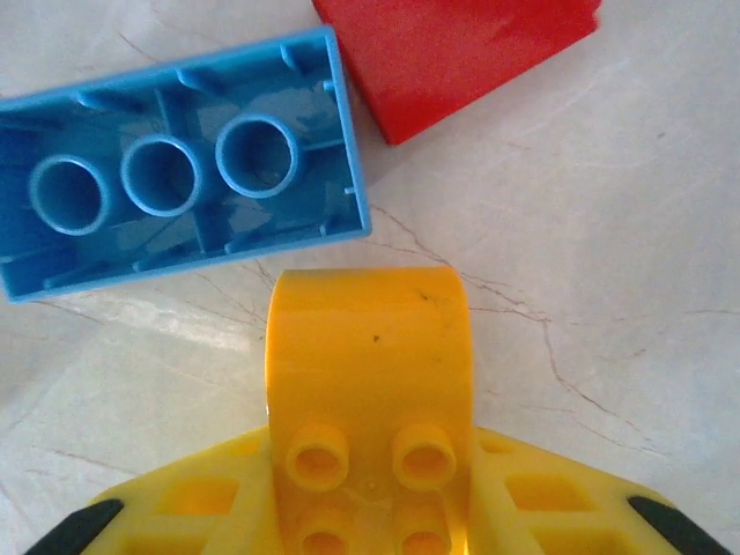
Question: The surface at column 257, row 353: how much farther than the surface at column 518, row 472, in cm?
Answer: 3.4

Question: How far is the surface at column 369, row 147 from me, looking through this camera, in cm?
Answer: 9.2

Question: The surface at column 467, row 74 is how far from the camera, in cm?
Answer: 7.4

